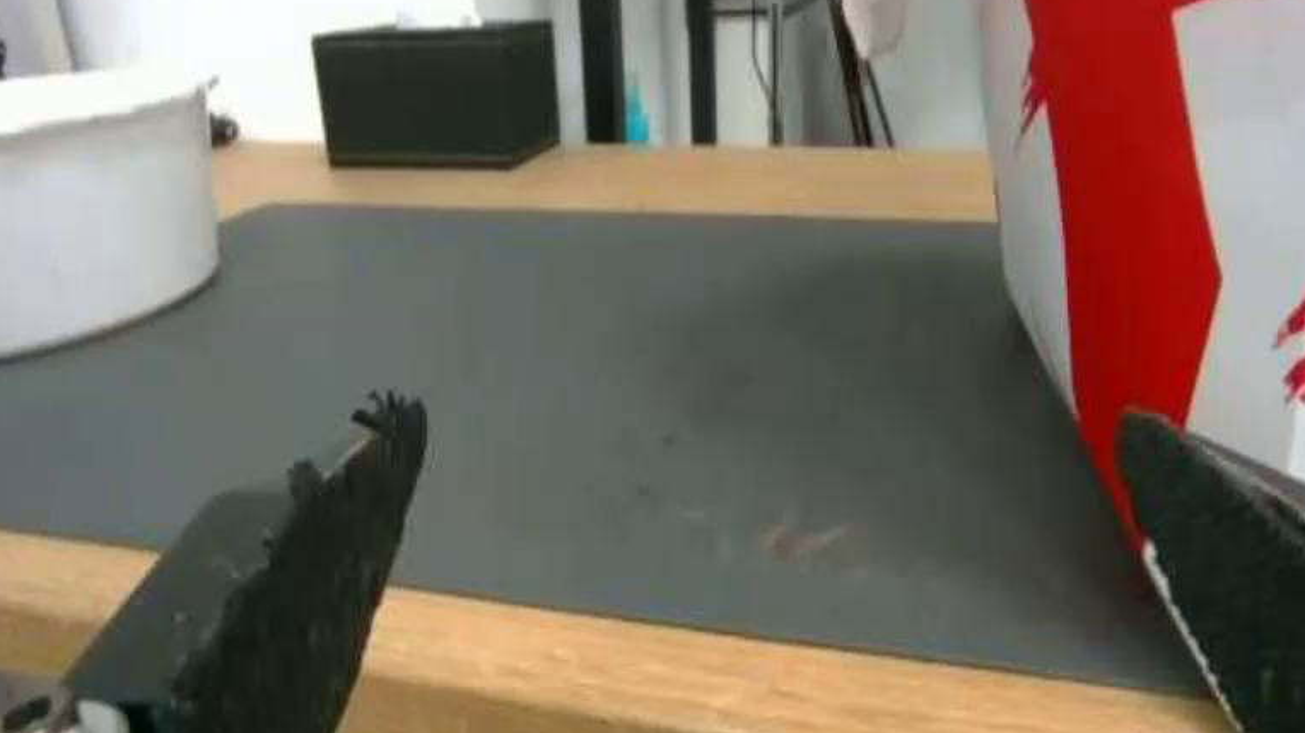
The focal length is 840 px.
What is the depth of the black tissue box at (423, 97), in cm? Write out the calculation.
True size ≈ 22.6 cm
Edge pixels: (322, 102), (556, 92)
Size in the image = √((556 − 322)² + (102 − 92)²) = 234 px
Distance from the camera = focal length × true size / size in the image = 840 × 22.6 / 234 = 81.1 cm
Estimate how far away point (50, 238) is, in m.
0.427
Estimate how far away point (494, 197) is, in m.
0.704
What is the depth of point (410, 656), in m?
0.262
